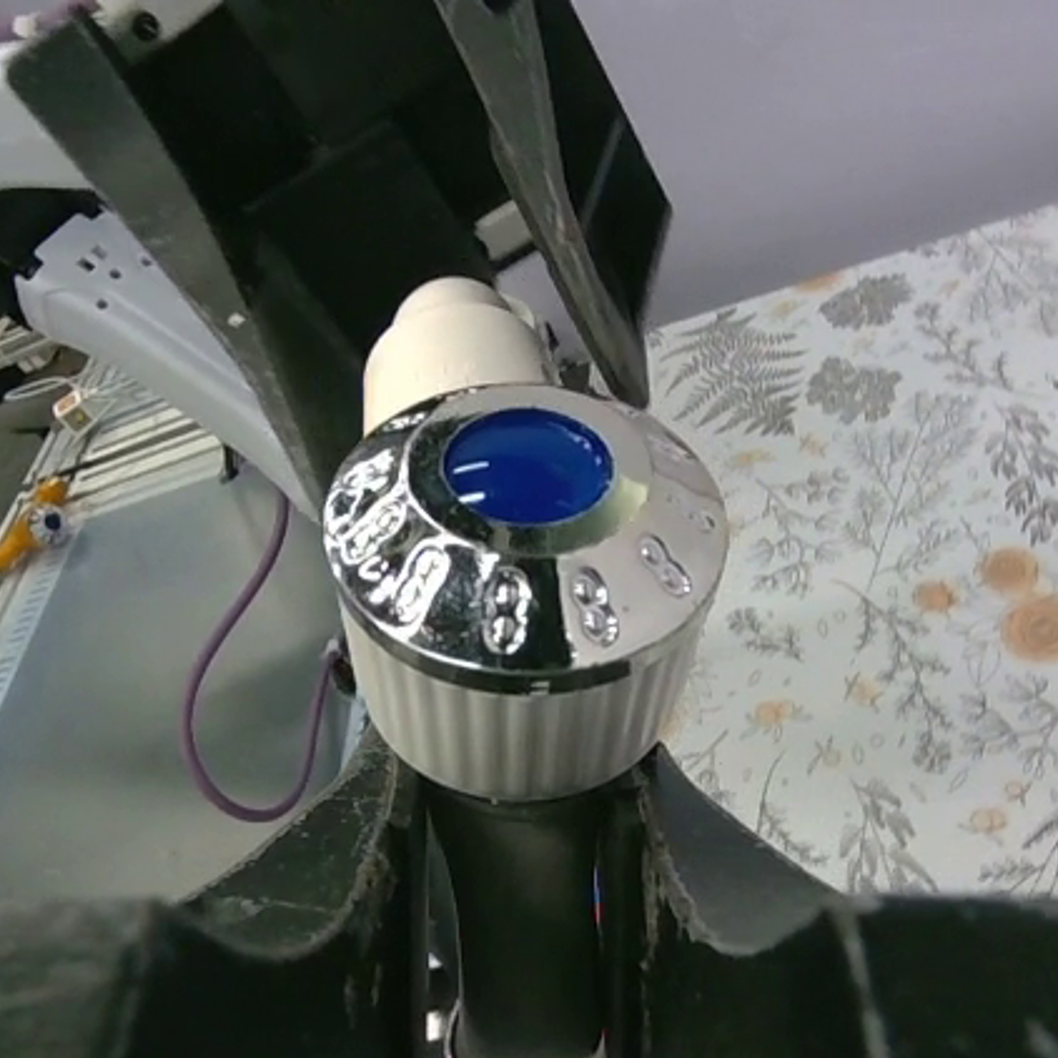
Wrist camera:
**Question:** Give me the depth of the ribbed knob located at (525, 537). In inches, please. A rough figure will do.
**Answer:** 3 in

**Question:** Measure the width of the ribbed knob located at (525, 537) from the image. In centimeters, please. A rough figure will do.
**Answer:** 4 cm

